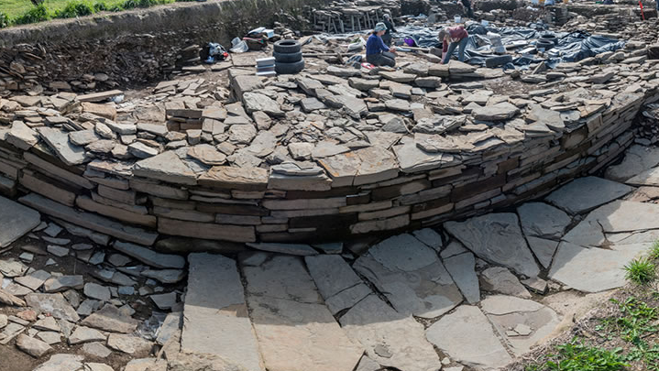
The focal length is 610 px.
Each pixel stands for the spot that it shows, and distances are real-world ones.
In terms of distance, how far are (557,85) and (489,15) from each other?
13.9 metres

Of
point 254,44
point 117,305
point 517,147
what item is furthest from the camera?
point 254,44

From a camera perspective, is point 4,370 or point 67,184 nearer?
point 4,370

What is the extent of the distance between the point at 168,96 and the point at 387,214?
17.9ft

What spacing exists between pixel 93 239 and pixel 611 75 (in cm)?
773

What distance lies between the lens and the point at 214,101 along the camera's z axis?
896cm

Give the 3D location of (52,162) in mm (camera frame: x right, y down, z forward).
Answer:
(-2839, -242, 6408)

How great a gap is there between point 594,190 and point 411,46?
7386mm

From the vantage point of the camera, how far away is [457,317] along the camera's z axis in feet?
17.6

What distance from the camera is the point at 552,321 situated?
17.0 ft

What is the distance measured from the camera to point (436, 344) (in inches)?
198

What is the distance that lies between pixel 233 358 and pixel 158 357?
23.4 inches

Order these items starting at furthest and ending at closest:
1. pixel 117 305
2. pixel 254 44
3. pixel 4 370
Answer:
1. pixel 254 44
2. pixel 117 305
3. pixel 4 370

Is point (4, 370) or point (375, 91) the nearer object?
point (4, 370)

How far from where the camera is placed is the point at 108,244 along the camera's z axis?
247 inches

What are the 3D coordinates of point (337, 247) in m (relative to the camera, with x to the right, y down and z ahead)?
(0.09, 0.63, 6.16)

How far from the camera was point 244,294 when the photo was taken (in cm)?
556

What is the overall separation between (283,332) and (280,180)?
1486 mm

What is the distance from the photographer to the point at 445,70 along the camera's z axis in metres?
9.44

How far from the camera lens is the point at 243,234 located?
19.9 ft

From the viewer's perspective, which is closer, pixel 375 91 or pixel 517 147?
pixel 517 147

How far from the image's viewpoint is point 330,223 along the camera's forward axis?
6170mm

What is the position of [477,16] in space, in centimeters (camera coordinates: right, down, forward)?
(553, -628, 2205)
